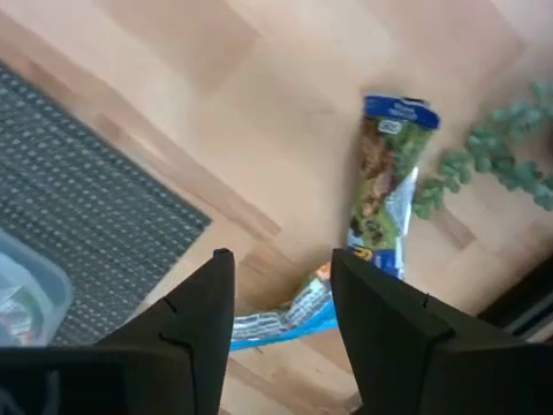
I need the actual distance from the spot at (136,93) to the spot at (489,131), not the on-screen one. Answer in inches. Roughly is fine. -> About 8 in.
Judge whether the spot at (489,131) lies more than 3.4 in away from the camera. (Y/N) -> Y.
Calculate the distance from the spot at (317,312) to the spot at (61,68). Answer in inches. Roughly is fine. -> About 8 in.
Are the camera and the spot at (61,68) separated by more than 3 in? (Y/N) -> Y.
